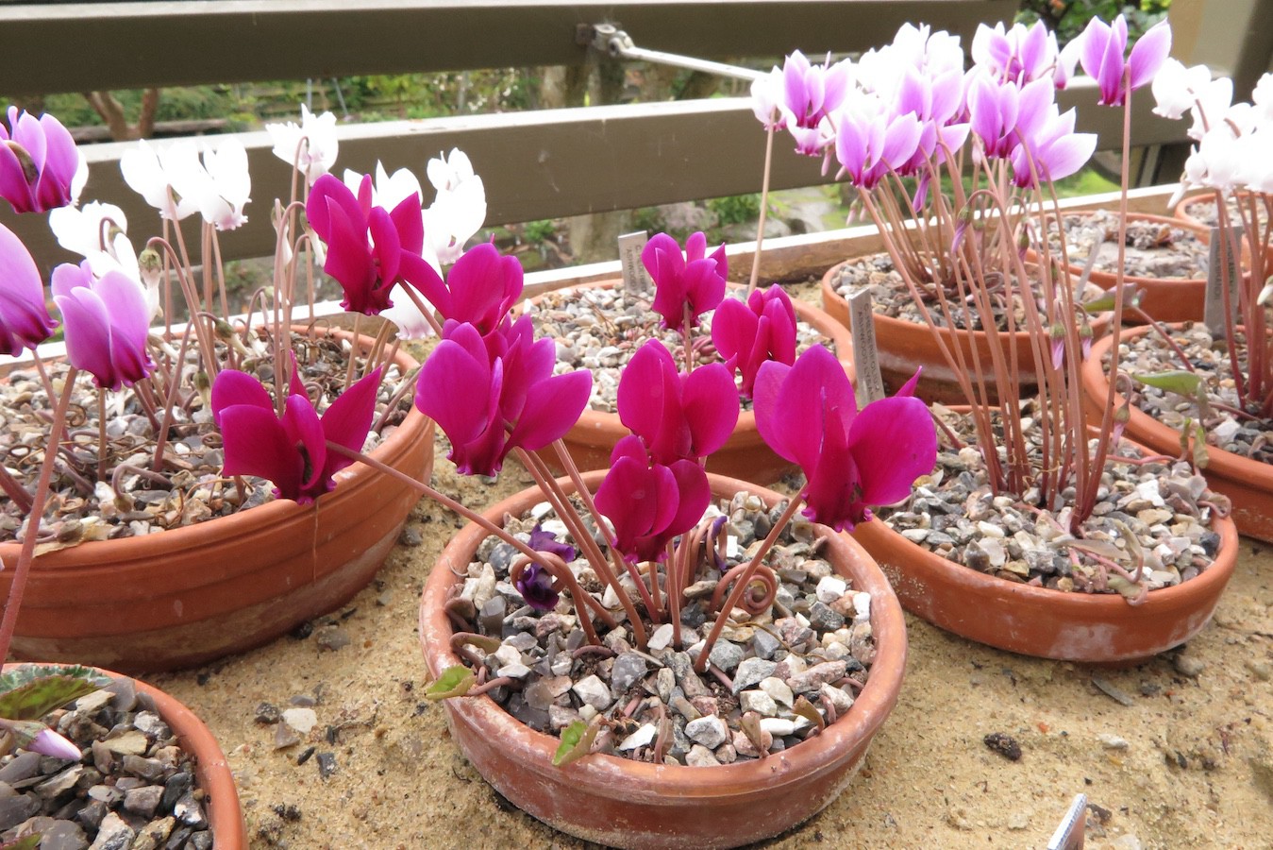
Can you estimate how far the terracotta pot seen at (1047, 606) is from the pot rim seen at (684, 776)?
About 24 centimetres.
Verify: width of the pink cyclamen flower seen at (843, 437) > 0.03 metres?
Yes.
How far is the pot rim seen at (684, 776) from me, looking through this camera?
About 49 centimetres.
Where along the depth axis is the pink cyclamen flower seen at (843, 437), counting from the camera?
About 43 centimetres.
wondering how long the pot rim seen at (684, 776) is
About 19 centimetres.
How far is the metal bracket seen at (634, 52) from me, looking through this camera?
About 133 centimetres.
